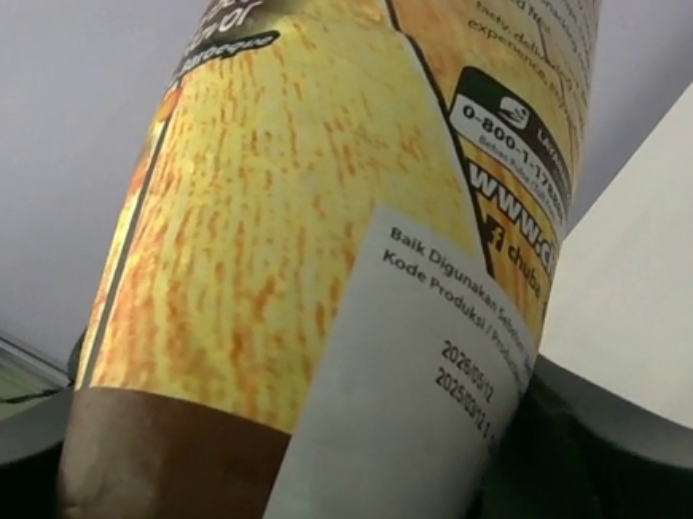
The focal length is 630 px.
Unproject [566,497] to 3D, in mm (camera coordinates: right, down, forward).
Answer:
(28, 31, 81)

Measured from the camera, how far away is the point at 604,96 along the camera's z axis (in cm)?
77.0

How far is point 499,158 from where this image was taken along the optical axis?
9.5 cm

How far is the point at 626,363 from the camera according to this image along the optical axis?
57.7 centimetres

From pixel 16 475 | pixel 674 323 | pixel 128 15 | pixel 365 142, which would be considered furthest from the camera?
pixel 128 15

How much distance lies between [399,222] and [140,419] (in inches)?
1.62

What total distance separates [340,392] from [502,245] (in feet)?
0.11

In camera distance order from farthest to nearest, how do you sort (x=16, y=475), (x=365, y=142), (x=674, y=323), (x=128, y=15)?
(x=128, y=15), (x=674, y=323), (x=365, y=142), (x=16, y=475)

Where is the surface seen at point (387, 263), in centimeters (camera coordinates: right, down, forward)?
(0.5, 0.0, 8.3)

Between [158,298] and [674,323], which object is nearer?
[158,298]

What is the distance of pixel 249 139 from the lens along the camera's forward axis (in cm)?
8.6

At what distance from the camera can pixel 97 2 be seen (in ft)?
2.18

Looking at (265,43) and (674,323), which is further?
(674,323)

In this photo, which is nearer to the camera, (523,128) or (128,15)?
(523,128)

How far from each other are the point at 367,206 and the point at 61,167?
0.72 m

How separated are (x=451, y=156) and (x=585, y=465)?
1.76 inches

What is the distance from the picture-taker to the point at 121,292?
3.30 inches

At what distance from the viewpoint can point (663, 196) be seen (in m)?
0.67

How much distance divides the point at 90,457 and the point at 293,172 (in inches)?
1.73

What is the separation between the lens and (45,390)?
30.17 inches

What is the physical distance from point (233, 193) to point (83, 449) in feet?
0.12

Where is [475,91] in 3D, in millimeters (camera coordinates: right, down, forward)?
(20, -26, 95)

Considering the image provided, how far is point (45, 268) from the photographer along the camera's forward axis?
74.2 centimetres
